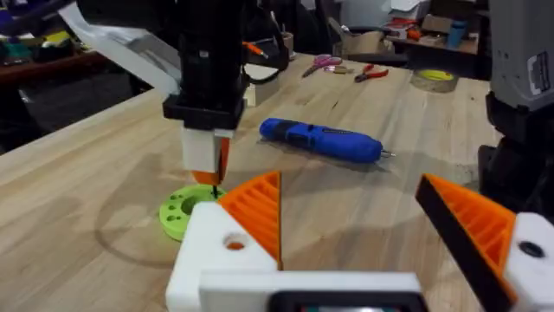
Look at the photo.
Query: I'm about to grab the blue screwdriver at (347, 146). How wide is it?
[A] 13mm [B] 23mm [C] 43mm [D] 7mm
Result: C
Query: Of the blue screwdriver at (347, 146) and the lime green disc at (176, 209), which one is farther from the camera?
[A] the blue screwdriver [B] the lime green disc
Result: A
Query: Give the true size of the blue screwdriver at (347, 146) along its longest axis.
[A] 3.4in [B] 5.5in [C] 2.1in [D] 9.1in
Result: D
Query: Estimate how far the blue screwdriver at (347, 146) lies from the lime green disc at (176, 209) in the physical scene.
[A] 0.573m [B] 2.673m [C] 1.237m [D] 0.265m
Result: D
